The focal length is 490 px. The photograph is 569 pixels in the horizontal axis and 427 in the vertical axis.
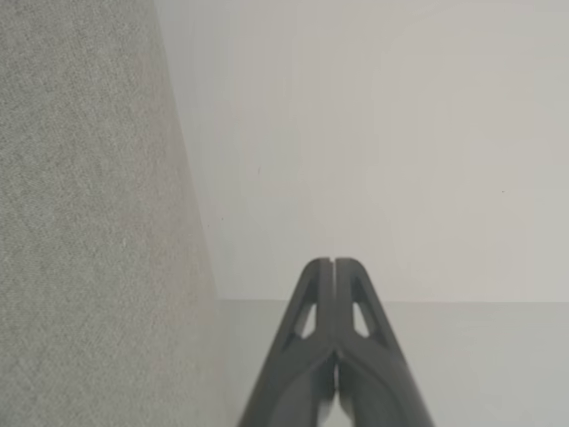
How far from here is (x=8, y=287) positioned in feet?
0.677

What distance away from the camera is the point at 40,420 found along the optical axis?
0.222 meters

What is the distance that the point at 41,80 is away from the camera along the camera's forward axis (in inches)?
8.94

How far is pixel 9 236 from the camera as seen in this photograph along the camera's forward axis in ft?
0.679

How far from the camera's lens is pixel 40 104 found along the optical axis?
227mm

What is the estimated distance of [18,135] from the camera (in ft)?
0.699
